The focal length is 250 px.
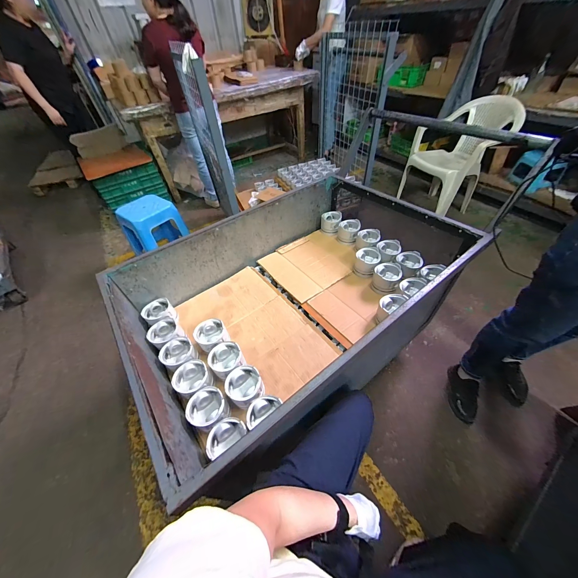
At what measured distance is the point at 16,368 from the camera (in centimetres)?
133.2

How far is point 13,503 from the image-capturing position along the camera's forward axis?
0.928m

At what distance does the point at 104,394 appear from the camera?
118.2 cm

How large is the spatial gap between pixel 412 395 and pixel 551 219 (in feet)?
5.069

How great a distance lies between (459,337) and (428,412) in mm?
460

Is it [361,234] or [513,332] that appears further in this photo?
[361,234]

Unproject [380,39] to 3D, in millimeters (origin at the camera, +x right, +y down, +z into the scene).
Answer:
(494, -1345, 1328)

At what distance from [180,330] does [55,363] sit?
1.047 m

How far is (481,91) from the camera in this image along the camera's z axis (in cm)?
178.0

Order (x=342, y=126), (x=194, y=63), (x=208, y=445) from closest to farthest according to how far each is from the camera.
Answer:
(x=208, y=445)
(x=194, y=63)
(x=342, y=126)

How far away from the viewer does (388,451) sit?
3.295ft

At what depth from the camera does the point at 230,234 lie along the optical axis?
103.5 centimetres

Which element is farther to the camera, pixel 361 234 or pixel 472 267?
pixel 472 267

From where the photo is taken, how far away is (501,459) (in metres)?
0.952

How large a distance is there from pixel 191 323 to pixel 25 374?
3.777 ft

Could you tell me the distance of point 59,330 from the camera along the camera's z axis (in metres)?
1.505

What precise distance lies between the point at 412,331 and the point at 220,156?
1305 millimetres

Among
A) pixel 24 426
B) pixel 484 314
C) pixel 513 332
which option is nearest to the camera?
pixel 513 332

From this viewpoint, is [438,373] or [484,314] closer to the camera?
[438,373]

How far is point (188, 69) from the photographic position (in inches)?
41.62

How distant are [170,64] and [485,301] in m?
2.559

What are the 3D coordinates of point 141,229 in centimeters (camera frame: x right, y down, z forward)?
(-88.4, -35.6, 146.7)

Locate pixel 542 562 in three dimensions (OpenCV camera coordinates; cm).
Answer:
(47.9, 51.7, 46.4)
